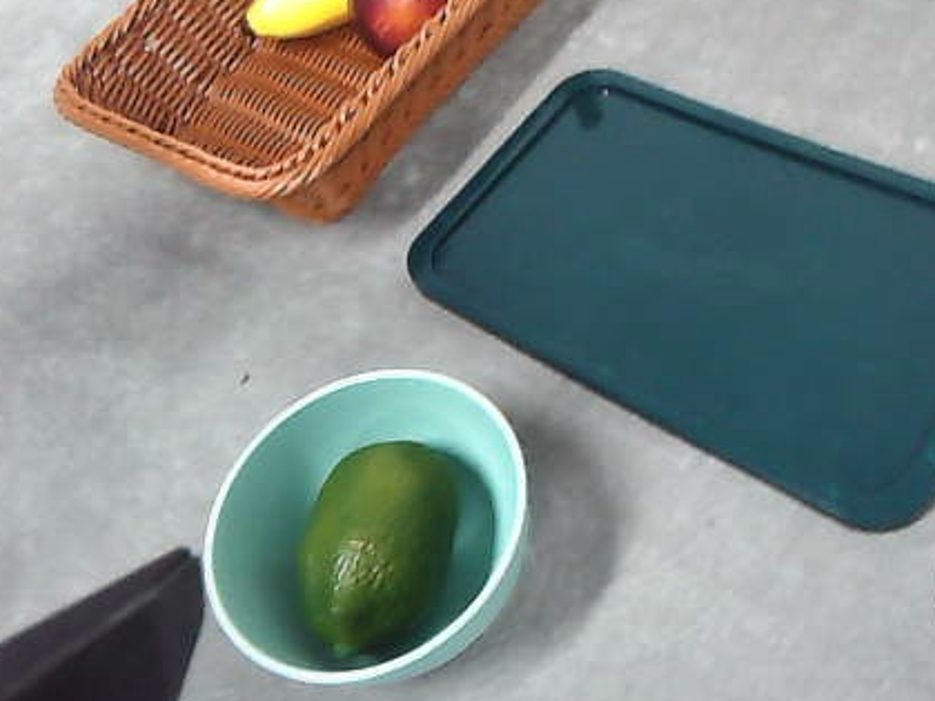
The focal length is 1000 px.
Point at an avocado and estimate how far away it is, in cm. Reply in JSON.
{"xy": [379, 544], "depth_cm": 36.1}
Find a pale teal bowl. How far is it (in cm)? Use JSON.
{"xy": [254, 477], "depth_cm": 38.2}
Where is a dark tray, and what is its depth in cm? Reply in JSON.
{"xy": [744, 283], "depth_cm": 44.3}
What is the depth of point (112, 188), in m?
0.573
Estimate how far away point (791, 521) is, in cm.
38.1
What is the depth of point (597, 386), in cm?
42.9
